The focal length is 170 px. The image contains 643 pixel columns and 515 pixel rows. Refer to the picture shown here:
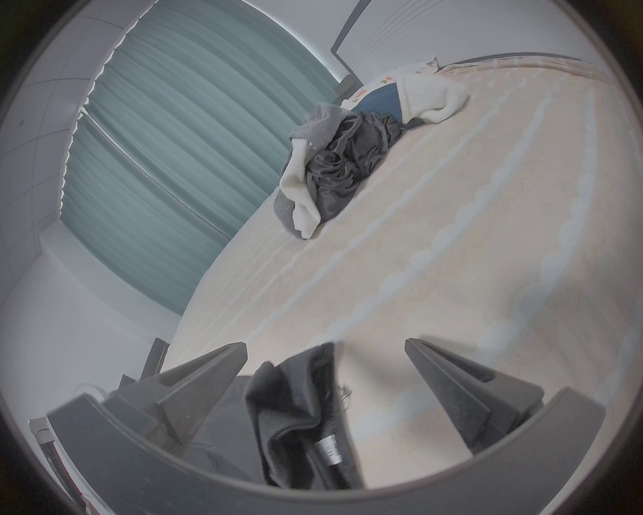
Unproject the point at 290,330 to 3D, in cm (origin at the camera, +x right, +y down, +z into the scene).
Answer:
(-3.4, 8.0, 18.4)

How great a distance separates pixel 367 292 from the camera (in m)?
0.145

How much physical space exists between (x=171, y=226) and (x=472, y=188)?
2114mm

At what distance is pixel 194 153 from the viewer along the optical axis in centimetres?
113.3

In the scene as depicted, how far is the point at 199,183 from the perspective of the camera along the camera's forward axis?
128.5 centimetres

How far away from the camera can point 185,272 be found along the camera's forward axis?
67.92 inches

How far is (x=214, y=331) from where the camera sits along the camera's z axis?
0.357m

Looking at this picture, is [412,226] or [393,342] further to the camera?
[412,226]

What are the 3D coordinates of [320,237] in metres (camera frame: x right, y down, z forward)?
(0.000, -0.030, 0.259)

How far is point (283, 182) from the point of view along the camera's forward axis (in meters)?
0.241

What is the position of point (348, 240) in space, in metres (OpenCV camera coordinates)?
(0.033, -0.021, 0.207)

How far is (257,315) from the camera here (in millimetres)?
257

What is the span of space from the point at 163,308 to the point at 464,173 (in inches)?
121.07

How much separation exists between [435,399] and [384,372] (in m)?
0.036

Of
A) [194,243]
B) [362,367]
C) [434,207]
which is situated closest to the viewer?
[362,367]

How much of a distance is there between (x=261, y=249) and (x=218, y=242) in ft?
4.880

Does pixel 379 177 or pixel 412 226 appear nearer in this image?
pixel 412 226

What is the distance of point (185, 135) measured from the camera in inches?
40.60

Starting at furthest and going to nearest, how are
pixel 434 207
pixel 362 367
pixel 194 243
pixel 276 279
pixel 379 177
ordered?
pixel 194 243
pixel 276 279
pixel 379 177
pixel 434 207
pixel 362 367

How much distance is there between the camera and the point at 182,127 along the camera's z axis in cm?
98.0

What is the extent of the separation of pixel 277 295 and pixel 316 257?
0.268ft

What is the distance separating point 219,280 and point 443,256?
0.739 metres

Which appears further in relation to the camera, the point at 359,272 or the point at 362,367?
the point at 359,272
